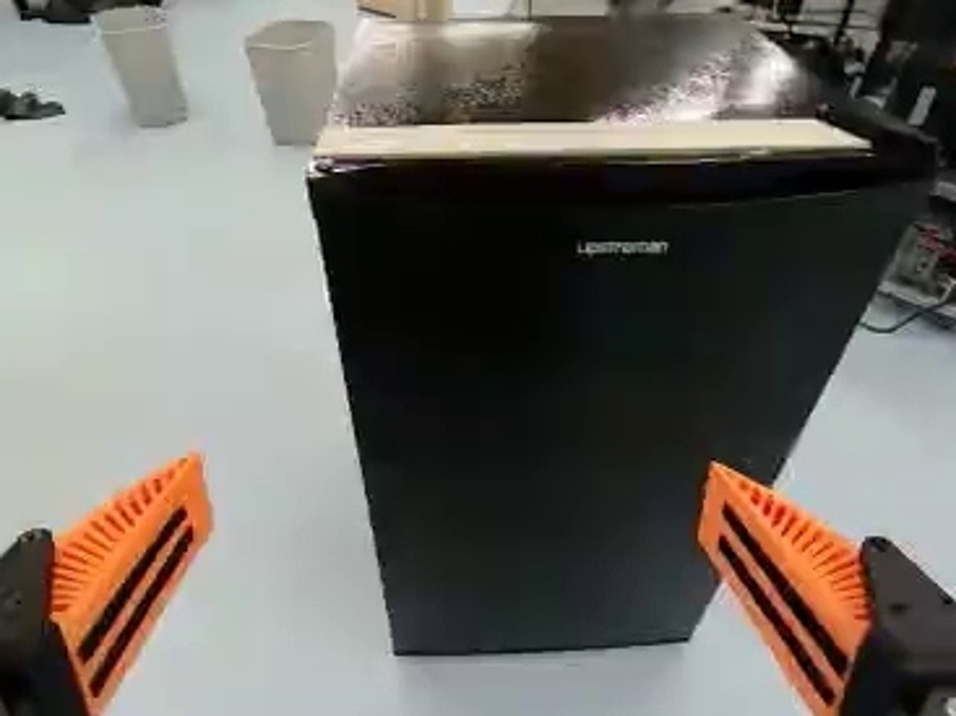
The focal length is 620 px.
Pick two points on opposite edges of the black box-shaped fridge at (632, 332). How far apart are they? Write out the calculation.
Actual span ≈ 45.7 cm
Endpoints: (338, 340), (854, 326)
Span in the image = sqrt((854 - 338)^2 + (340 - 326)^2) = 516 px
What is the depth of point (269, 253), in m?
1.844
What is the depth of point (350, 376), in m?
0.573
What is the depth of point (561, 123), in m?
0.517
